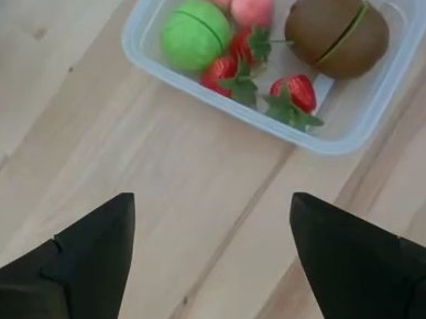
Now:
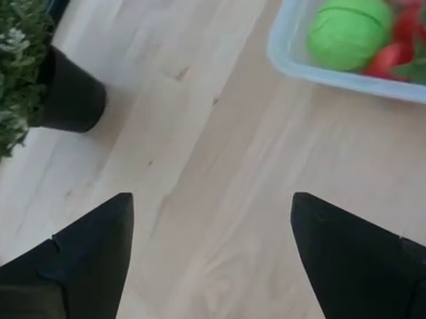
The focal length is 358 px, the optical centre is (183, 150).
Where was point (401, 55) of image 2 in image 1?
[228, 70]
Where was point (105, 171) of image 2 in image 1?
out of view
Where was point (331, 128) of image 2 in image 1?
[169, 117]
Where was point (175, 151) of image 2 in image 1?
[21, 112]
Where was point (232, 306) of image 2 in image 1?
hidden
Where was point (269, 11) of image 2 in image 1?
out of view
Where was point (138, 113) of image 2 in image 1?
out of view
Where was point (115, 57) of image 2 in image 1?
out of view
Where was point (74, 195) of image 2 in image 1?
out of view
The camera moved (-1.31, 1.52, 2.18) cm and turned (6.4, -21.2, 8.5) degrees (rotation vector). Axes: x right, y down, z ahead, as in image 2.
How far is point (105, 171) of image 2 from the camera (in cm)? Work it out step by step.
Same point in image 1: out of view, so can't triangulate
Estimated depth ≈ 37.1 cm
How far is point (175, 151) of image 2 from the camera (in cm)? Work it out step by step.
Same point in image 1: (21, 112)
Lens distortion: small
With the camera's turn undone = (21, 112) rotated by (-6.4, 21.2, -8.5) degrees = (163, 167)
Shift in y = 167 − 151 = 16 px
Pixels from centre = 167 − 150 = 17 px
Depth = (focal length × move down − pixels from centre × move ahead) / shift = (358 × 1.52 − 17 × 2.18) / 16 = (544.16 − 37.06) / 16 = 507.1 / 16 = 31.7 cm
